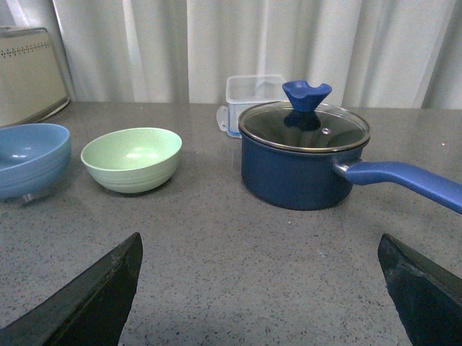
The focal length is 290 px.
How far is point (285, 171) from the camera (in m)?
0.339
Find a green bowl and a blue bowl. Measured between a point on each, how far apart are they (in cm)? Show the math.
Green bowl: at (131, 160), depth ~ 45.3 cm
Blue bowl: at (34, 149), depth ~ 43.7 cm
Offset in the image plane ~ 14.5 cm
Depth offset = 45.3 - 43.7 = 1.6 cm
Straight-line distance = sqrt(offset in the image plane**2 + depth offset**2) = sqrt(14.5**2 + 1.6**2) = 14.6 cm
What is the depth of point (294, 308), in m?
0.249
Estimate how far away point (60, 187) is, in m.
0.416
